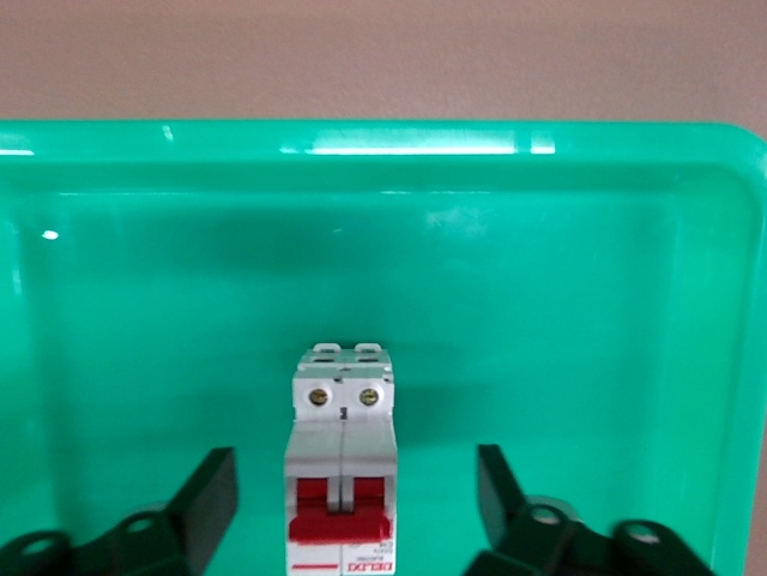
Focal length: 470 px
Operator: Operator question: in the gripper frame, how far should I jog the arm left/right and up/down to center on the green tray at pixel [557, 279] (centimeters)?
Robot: Right 8.6 centimeters; up 6.0 centimeters.
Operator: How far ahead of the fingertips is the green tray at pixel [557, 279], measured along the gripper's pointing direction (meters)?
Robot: 0.045 meters.
